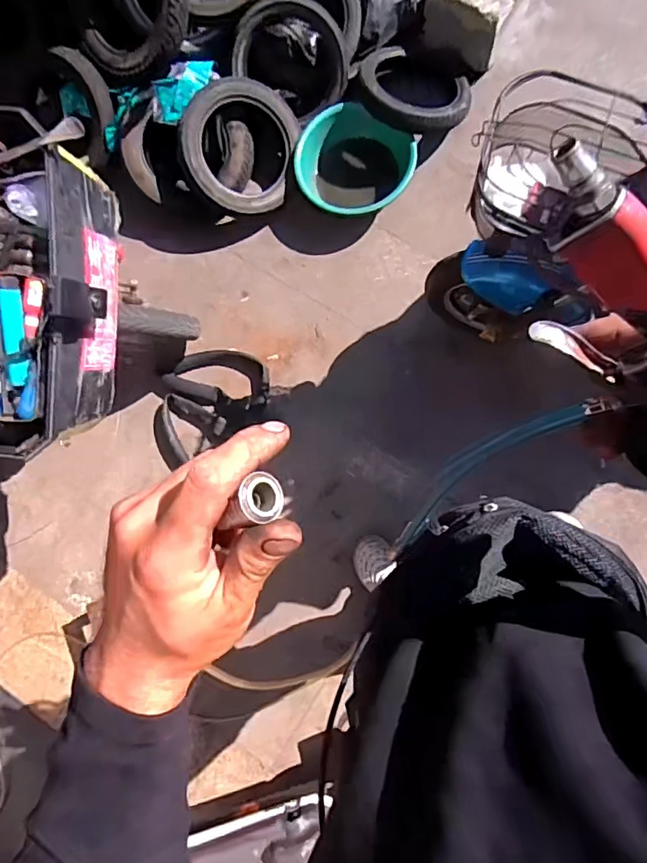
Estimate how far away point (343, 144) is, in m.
1.526
